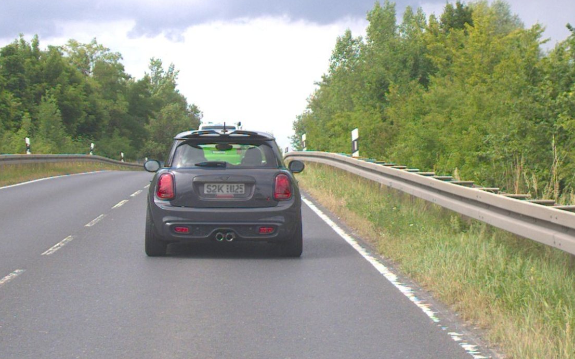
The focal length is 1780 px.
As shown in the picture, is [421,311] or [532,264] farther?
[532,264]

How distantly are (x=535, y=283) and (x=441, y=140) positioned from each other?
27.9 meters

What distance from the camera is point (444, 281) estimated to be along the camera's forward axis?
52.5 ft

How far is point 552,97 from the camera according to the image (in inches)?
1167

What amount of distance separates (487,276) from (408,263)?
3.68 metres

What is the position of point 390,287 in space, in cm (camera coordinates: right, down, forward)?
(93, 96, 1617)

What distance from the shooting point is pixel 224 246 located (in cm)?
1908

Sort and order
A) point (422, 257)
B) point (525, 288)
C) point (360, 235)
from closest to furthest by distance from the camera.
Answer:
point (525, 288)
point (422, 257)
point (360, 235)

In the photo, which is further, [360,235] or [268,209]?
[360,235]

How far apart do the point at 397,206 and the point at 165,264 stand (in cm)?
872

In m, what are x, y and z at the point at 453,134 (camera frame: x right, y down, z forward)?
(3.86, -1.05, 41.73)

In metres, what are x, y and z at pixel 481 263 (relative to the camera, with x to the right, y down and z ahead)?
(1.73, 0.75, 15.99)

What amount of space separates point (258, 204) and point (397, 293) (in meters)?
3.60

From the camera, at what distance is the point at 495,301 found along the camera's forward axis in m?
13.7

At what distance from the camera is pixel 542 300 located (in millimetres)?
12647

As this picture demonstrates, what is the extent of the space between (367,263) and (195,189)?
6.45 feet

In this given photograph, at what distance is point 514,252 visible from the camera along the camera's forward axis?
1643cm

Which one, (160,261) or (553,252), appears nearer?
(553,252)

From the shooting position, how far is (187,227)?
1870 cm

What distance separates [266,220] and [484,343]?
6.94 meters

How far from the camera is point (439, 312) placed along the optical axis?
1399 centimetres

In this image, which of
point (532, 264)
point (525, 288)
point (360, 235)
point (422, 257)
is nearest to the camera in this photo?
point (525, 288)

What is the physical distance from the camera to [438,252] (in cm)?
1839
